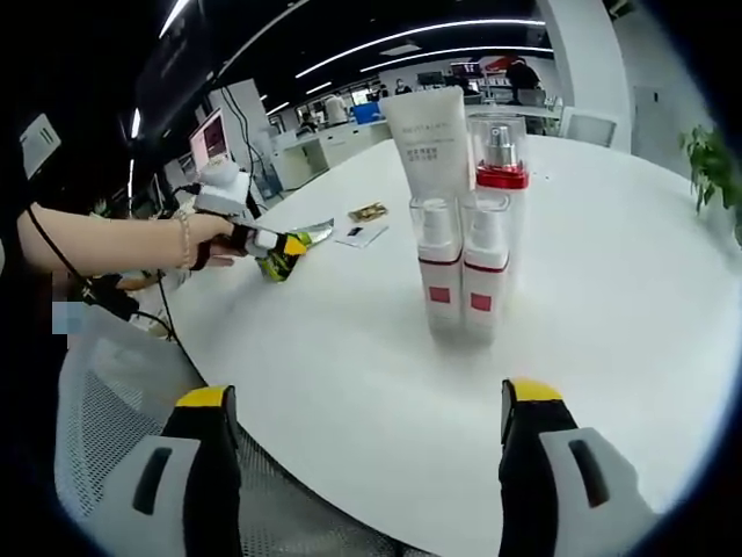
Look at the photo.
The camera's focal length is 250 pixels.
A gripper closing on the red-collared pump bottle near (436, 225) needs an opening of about 2.8 centimeters.
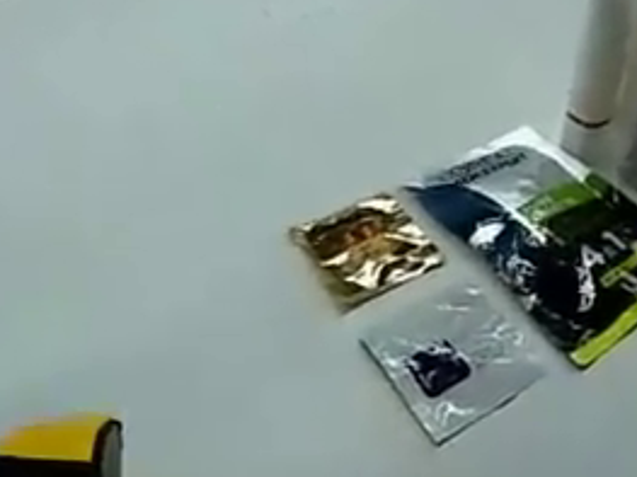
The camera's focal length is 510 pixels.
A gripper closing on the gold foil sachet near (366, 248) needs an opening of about 6.2 centimeters.
